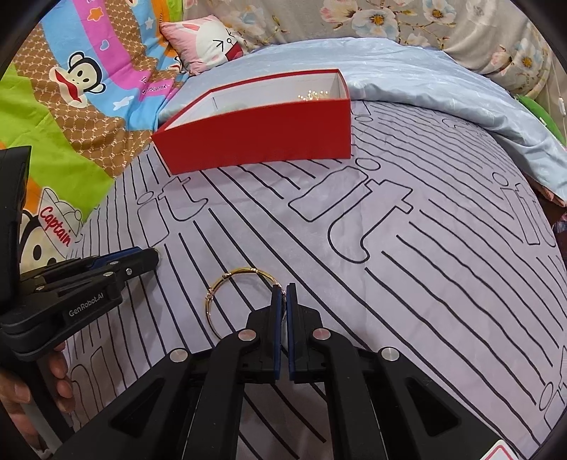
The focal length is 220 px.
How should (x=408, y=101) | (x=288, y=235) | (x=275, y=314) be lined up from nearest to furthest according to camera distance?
(x=275, y=314) < (x=288, y=235) < (x=408, y=101)

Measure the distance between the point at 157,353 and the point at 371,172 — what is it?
0.240m

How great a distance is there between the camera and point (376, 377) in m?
0.061

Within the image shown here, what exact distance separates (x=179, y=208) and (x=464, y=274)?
265mm

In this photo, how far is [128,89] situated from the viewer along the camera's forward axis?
400mm

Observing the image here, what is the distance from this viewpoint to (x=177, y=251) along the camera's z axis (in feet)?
0.594

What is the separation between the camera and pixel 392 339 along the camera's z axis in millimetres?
110

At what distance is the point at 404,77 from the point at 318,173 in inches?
14.17

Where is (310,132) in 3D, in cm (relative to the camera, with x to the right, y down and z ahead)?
(2.4, -10.0, 19.1)

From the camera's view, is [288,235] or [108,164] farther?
[108,164]

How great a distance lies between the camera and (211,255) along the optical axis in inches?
6.75

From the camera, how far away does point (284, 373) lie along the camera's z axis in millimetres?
111

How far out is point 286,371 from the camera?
111 mm

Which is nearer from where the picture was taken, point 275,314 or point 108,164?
point 275,314

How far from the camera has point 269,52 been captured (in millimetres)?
700

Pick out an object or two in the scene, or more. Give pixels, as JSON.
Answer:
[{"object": "thin gold bangle", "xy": [236, 299]}]

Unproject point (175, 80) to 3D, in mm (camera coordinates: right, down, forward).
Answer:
(-367, -533, 528)

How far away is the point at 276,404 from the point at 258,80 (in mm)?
414
